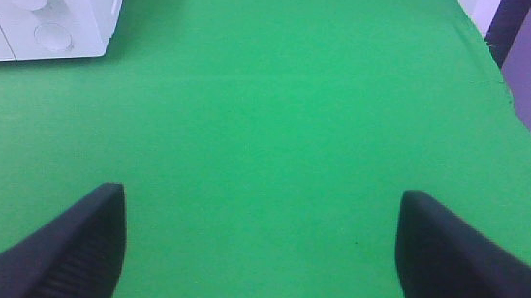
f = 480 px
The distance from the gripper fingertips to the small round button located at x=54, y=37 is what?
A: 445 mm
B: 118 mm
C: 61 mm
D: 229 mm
A: 445 mm
